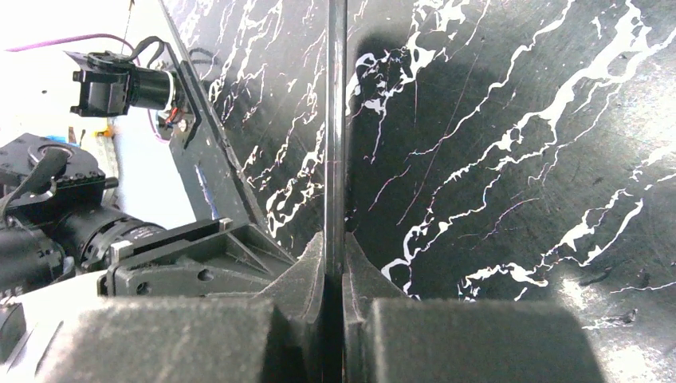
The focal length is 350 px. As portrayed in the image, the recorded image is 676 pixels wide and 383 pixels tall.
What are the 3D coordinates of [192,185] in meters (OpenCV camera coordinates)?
(-0.226, -0.015, 0.533)

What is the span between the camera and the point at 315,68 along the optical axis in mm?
331

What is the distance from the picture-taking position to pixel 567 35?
188 mm

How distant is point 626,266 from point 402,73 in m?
0.185

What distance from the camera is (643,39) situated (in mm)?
167

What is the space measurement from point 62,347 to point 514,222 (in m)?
0.223

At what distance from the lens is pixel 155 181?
0.651 meters

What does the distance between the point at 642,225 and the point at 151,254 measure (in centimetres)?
26.1

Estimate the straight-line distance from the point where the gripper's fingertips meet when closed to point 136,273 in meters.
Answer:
0.105

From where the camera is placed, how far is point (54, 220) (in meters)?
0.255

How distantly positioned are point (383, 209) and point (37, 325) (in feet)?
0.723

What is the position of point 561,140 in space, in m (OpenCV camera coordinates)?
(0.125, -0.031, 0.192)

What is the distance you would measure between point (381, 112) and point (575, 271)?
0.559 feet

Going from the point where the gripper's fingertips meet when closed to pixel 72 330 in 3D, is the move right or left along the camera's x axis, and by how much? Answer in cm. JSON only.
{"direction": "left", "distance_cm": 1.8}

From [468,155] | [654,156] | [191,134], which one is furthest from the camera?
[191,134]

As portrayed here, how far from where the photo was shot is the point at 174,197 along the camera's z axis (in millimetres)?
586

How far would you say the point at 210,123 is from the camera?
487mm

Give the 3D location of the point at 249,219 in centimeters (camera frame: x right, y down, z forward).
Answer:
(-11.0, 2.9, 42.6)

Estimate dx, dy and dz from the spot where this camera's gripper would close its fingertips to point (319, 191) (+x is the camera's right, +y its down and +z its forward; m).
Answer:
(-0.011, -0.021, 0.183)

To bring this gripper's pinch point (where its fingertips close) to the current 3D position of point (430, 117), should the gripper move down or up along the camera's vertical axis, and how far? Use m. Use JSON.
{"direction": "up", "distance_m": 0.073}

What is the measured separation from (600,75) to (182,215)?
1.828ft

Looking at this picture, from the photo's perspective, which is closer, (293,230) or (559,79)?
(559,79)

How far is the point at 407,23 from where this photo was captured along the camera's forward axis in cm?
25.9

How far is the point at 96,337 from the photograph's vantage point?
0.105ft

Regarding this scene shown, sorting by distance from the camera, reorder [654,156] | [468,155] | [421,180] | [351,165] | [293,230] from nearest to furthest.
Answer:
[654,156]
[468,155]
[421,180]
[351,165]
[293,230]

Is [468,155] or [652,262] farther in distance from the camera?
[468,155]

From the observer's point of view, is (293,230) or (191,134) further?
(191,134)
